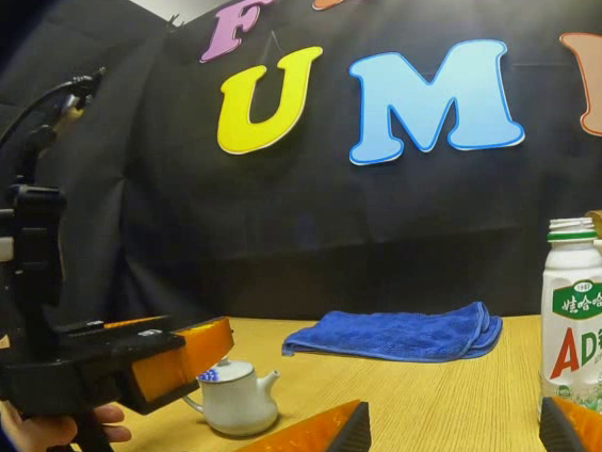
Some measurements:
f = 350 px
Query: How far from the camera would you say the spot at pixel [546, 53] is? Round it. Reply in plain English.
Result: Looking through the camera, the spot at pixel [546, 53] is about 50 centimetres away.
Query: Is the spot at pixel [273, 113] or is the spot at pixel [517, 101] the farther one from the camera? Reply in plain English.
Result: Out of the spot at pixel [273, 113] and the spot at pixel [517, 101], the one further from the camera is the spot at pixel [273, 113].
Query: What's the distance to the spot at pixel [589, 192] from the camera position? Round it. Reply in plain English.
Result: The spot at pixel [589, 192] sits 46 centimetres from the camera.
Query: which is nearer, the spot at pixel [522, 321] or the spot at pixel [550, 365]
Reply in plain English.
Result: Of the spot at pixel [550, 365] and the spot at pixel [522, 321], the one nearer the lens is the spot at pixel [550, 365].
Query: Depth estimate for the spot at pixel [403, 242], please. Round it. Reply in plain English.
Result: Measured from the camera, the spot at pixel [403, 242] is 63 centimetres away.
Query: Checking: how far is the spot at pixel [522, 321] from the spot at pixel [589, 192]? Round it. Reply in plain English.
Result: In the real scene, the spot at pixel [522, 321] and the spot at pixel [589, 192] are separated by 31 centimetres, point to point.
